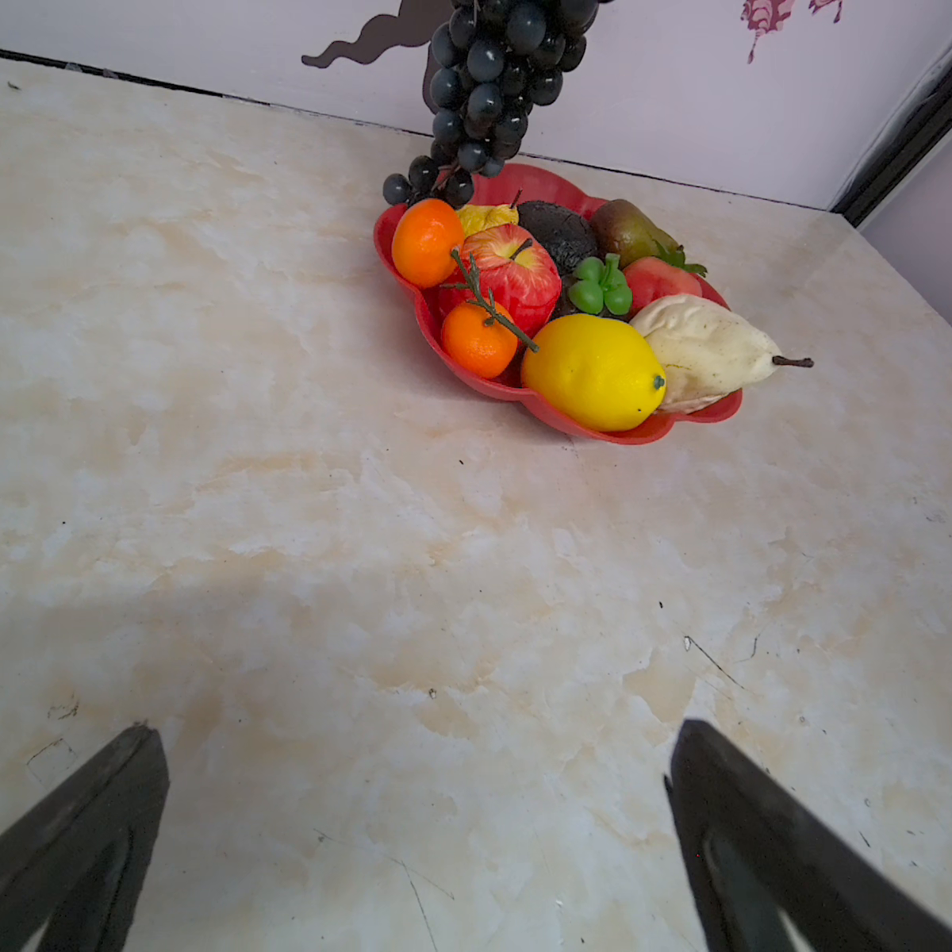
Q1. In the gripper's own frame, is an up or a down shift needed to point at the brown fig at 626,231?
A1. To aim directly at the brown fig at 626,231, the end effector must shift, in its own frame, up.

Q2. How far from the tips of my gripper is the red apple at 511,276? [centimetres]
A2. Something like 26 centimetres.

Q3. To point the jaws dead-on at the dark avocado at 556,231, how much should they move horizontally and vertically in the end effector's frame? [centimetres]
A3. Shift 10 centimetres to the right and 5 centimetres up.

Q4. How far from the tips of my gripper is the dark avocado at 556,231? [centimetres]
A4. Something like 36 centimetres.

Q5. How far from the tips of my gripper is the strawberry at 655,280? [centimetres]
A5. Something like 35 centimetres.

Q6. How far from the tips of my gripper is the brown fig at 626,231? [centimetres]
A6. Something like 38 centimetres.

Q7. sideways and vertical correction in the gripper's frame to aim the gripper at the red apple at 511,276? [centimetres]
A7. To center the red apple at 511,276 on the tool axis, the gripper moves 6 centimetres to the right and 4 centimetres up.

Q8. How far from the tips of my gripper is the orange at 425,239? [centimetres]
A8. Something like 25 centimetres.

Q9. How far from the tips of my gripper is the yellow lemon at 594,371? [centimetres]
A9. Something like 22 centimetres.

